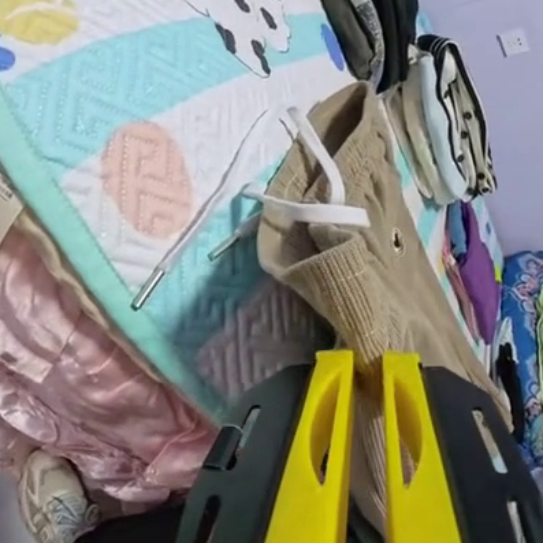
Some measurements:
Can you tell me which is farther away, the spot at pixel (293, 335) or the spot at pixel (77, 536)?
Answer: the spot at pixel (77, 536)
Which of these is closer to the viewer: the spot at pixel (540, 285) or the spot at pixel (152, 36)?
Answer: the spot at pixel (152, 36)
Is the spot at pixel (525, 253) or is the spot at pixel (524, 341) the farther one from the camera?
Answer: the spot at pixel (525, 253)
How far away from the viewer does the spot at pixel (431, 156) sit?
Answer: 77.9 cm
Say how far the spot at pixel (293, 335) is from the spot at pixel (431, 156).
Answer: 62.4 cm
